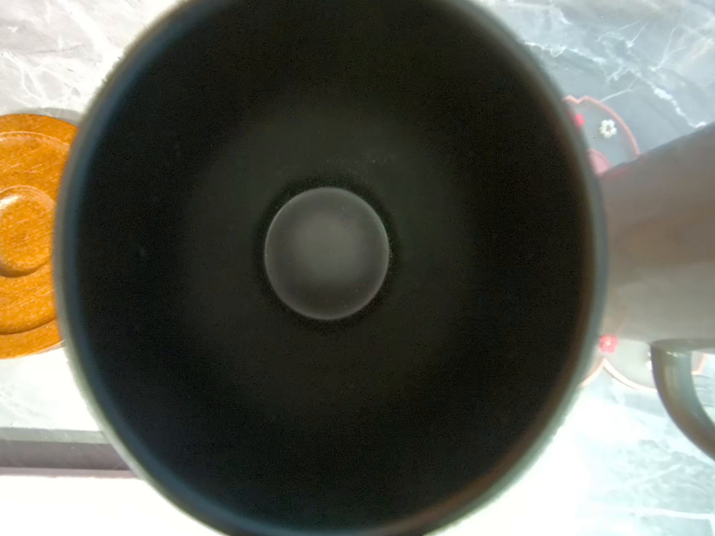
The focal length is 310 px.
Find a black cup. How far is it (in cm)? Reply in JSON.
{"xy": [355, 439], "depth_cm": 7.3}
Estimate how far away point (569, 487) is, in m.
0.155
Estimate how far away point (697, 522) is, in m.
0.156
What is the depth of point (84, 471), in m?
0.141
